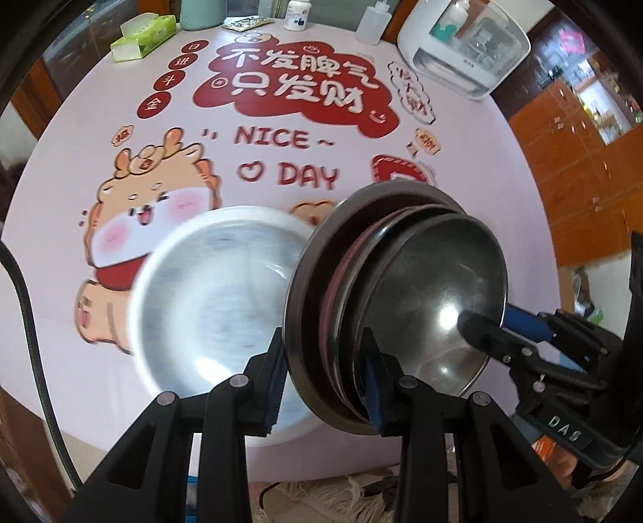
The white bowl at 217,306 is at a depth of 20.7 cm.
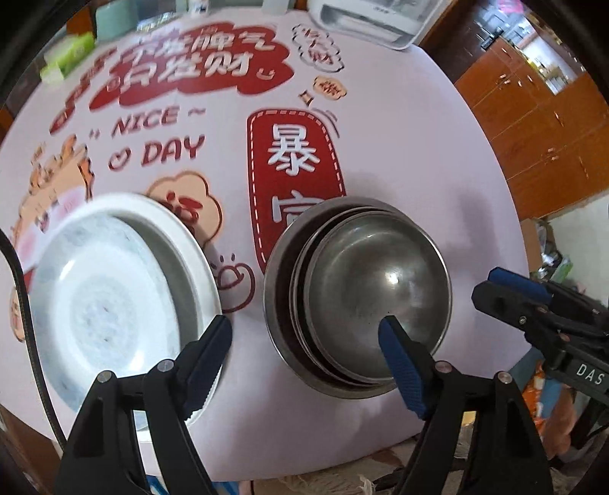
The larger white plate at 113,304 is at a depth of 14.6 cm.
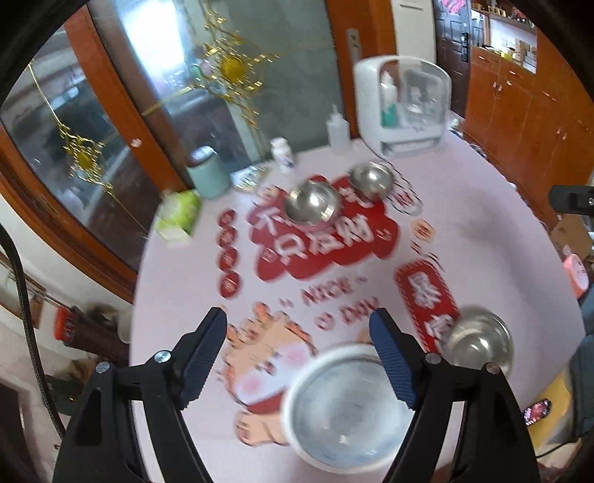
The shallow steel basin at 479,342 is at a depth of 29.4 cm.
